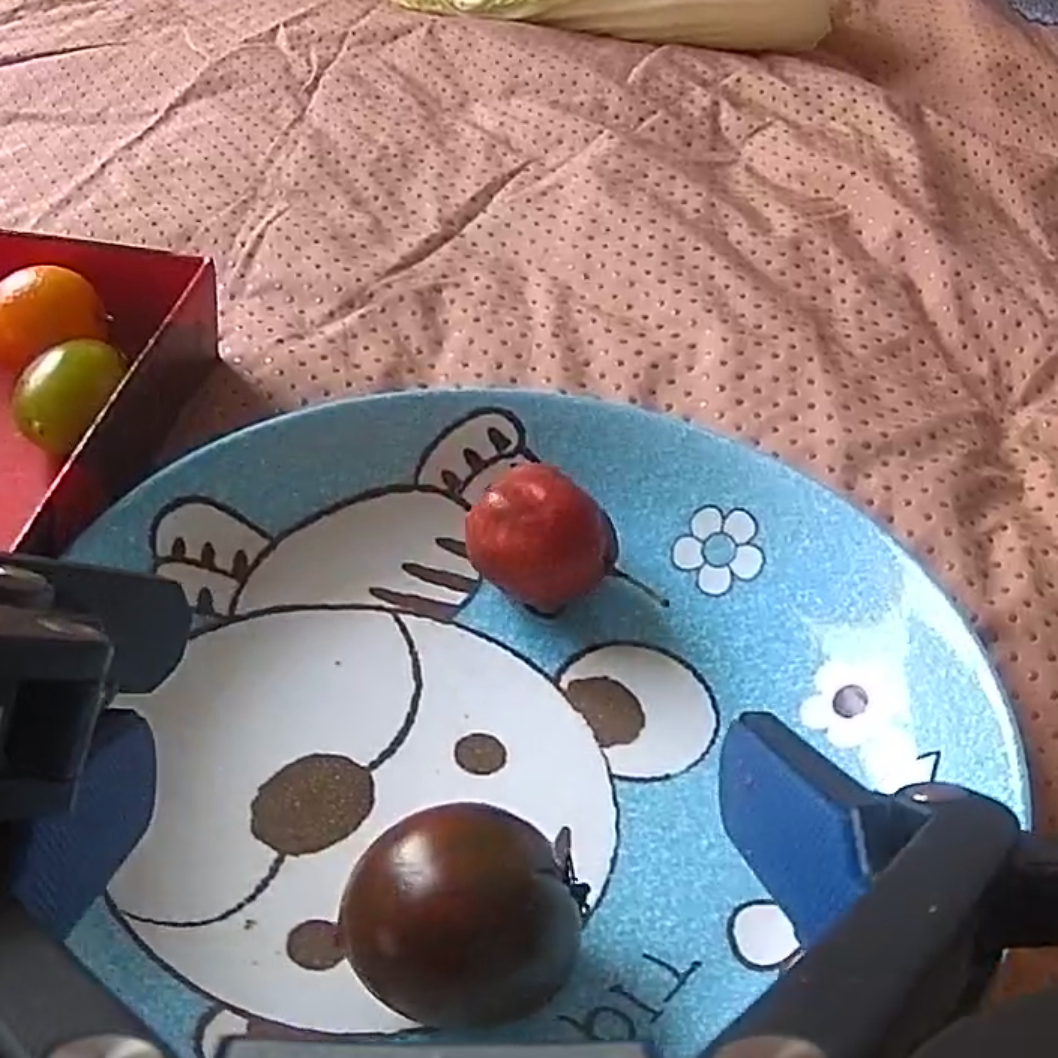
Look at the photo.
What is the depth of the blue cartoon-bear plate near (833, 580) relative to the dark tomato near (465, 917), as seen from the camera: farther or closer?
Farther
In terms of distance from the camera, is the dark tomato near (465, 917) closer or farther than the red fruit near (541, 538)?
Closer
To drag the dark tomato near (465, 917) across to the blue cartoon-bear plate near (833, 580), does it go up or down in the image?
Up
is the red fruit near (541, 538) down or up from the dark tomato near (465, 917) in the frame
Up
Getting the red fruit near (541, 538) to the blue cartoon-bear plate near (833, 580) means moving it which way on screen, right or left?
Right
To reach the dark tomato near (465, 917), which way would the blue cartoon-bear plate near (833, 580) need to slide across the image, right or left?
Left
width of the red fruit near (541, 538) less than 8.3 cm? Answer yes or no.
Yes
